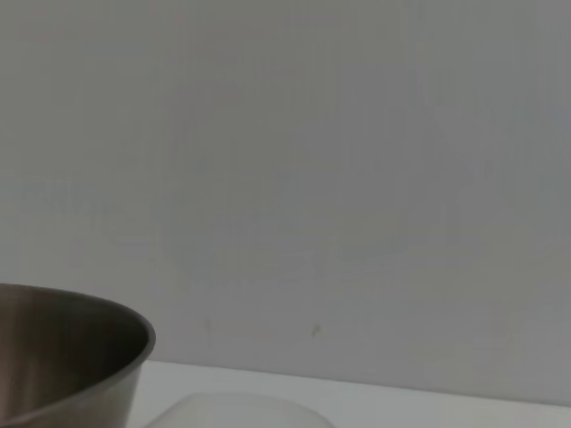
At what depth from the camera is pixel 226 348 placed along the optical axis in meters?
0.51

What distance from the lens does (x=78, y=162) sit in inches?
19.44

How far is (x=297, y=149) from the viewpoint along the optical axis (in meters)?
0.47

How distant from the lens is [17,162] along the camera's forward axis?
501 mm

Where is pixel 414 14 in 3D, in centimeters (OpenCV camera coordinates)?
(9.2, -14.3, 44.3)

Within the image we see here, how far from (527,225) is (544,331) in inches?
3.34

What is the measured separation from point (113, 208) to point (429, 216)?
0.822ft

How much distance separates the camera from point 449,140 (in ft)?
1.50

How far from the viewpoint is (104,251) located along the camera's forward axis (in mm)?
504

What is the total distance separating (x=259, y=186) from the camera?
0.48 metres

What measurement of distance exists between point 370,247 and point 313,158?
0.08 m

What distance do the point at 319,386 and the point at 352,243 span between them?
119 millimetres

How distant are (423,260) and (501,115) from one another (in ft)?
0.40

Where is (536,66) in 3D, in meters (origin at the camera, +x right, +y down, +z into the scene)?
(0.178, -0.105, 0.440)

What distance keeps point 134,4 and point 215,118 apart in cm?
10.3

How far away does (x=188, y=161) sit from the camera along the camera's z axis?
482mm

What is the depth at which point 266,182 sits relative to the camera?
47.8 centimetres

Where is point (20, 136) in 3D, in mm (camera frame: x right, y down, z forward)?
(-212, -62, 496)
